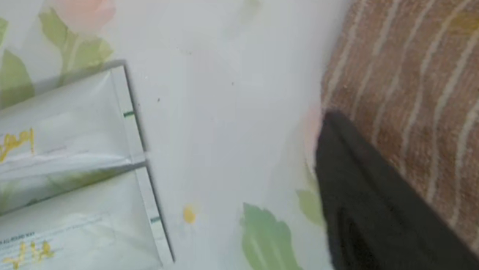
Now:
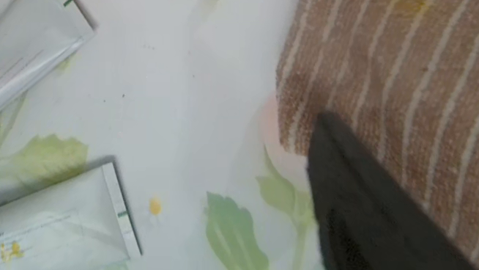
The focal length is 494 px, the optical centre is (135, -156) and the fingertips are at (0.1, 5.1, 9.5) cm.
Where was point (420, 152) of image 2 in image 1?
[474, 176]
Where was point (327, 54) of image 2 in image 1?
[377, 69]
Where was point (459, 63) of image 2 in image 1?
out of view
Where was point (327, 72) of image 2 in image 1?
[376, 87]
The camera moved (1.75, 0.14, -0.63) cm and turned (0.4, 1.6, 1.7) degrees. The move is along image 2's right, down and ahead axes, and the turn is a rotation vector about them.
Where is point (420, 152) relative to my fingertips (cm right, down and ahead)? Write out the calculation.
Match in image 1: (474, 176)
Lens distortion: small
With the camera's turn undone = (474, 176) rotated by (-0.4, -1.6, -1.7) degrees = (465, 165)
Shift in x = 465 - 420 = 45 px
Pixels from centre = 465 - 135 = 330 px
Depth = (focal length * move right - pixels from centre * move ahead) / shift = (494 * 1.75 - 330 * (-0.63)) / 45 = (864.5 - (-207.9)) / 45 = 1072.4 / 45 = 23.8 cm
Right of the camera: about 13.8 cm
Down from the camera: about 13.8 cm
Offset = (right, down, depth) - fingertips = (13.8, 13.8, 23.8) - (0.1, 5.1, 9.5) = (13.7, 8.7, 14.3) cm
Would closing now pinch that exact spot? no
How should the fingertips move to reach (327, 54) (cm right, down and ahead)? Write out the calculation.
Match in image 1: (377, 69)
Lens distortion: small
With the camera's turn undone = (377, 69) rotated by (-0.4, -1.6, -1.7) degrees = (367, 63)
Shift in x = 367 - 327 = 40 px
Pixels from centre = 367 - 135 = 232 px
Depth = (focal length * move right - pixels from centre * move ahead) / shift = (494 * 1.75 - 232 * (-0.63)) / 40 = (864.5 - (-146.16)) / 40 = 1010.66 / 40 = 25.3 cm
Right of the camera: about 9.8 cm
Down from the camera: about 10.0 cm
Offset = (right, down, depth) - fingertips = (9.8, 10.0, 25.3) - (0.1, 5.1, 9.5) = (9.7, 4.9, 15.8) cm
Would closing now pinch that exact spot? no
